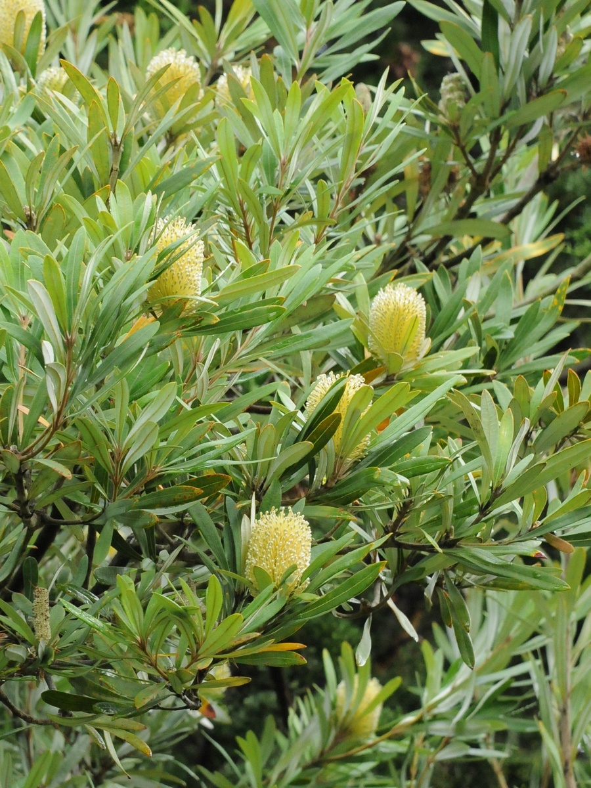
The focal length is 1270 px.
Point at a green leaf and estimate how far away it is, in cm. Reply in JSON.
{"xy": [469, 228], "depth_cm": 136.6}
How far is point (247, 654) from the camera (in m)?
0.919
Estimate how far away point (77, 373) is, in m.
0.903
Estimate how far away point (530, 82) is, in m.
1.387
